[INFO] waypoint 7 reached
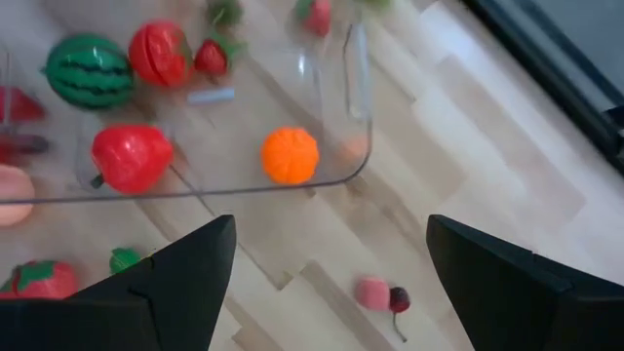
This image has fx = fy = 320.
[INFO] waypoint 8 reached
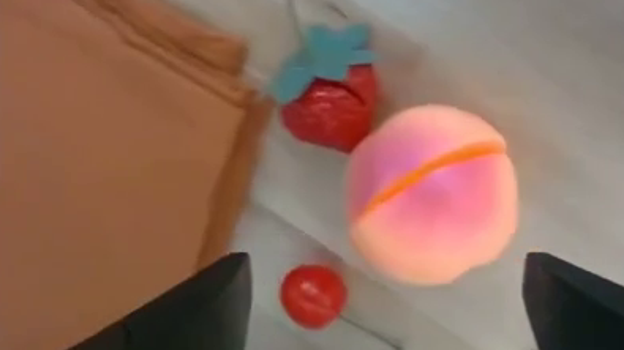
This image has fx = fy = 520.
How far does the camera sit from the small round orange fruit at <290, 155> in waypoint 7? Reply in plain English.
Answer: Somewhere near 0.272 m.
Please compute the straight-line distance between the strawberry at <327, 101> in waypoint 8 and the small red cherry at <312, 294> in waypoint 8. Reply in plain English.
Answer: I'd say 0.078 m.
